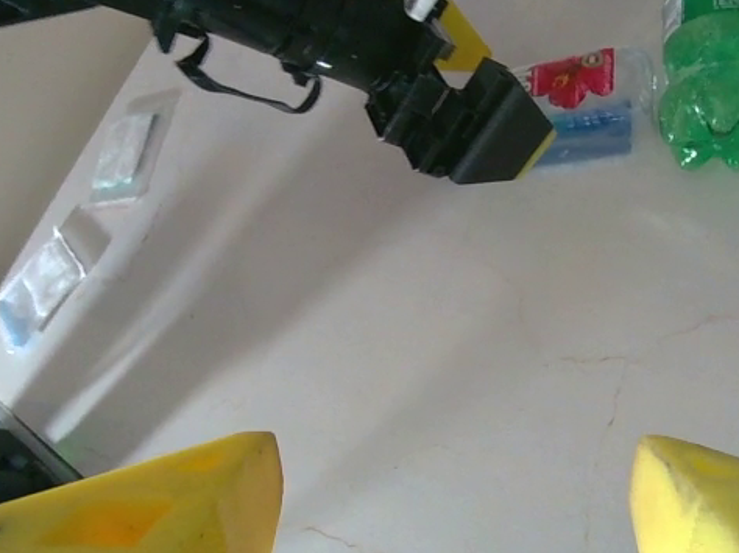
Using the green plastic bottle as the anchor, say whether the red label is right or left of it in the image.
left
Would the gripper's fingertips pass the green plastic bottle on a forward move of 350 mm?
yep
